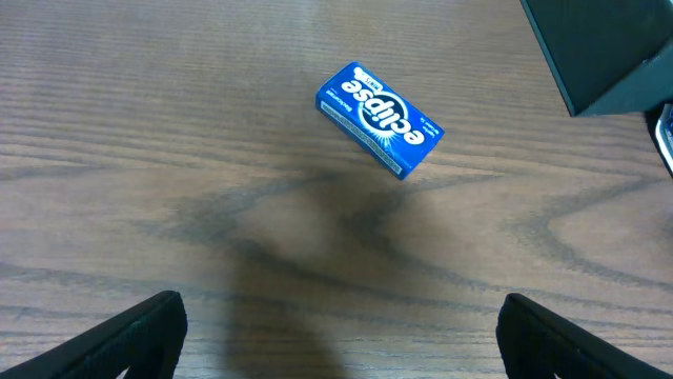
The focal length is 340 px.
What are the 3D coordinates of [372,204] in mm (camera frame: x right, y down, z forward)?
(21, 9, 213)

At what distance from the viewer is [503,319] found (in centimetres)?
9.1

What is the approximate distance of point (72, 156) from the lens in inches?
8.28

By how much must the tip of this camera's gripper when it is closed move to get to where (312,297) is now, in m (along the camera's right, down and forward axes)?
(-0.014, 0.026, 0.096)

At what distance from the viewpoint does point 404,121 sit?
0.209 meters

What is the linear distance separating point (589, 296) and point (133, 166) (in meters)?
0.289

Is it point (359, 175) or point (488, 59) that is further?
point (488, 59)

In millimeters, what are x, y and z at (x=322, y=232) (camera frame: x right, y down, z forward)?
(-10, 25, 205)

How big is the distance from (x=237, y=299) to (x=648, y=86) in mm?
299

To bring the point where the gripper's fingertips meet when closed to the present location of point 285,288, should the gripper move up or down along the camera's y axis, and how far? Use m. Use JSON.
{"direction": "down", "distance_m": 0.022}

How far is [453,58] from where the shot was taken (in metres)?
0.260

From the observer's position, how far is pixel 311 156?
0.222 m

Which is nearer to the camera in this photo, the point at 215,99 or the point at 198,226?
the point at 198,226

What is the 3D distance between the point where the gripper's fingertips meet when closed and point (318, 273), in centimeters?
10.3

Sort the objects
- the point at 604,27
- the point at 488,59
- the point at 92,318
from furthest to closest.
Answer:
the point at 488,59 → the point at 604,27 → the point at 92,318

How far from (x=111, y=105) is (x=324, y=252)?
0.562 feet

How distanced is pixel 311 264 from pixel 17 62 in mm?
244

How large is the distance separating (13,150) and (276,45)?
0.180 m

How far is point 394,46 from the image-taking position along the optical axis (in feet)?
0.852

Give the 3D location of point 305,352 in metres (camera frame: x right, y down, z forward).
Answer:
(-0.018, 0.086, 0.181)

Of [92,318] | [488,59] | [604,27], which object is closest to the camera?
[92,318]

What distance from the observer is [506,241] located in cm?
21.1

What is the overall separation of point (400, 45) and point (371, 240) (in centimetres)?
15.3

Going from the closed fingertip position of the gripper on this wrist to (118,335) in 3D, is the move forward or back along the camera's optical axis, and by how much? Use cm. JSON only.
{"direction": "back", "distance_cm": 2.4}

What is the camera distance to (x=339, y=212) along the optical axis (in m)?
0.210

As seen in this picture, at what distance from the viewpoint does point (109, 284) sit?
186 mm
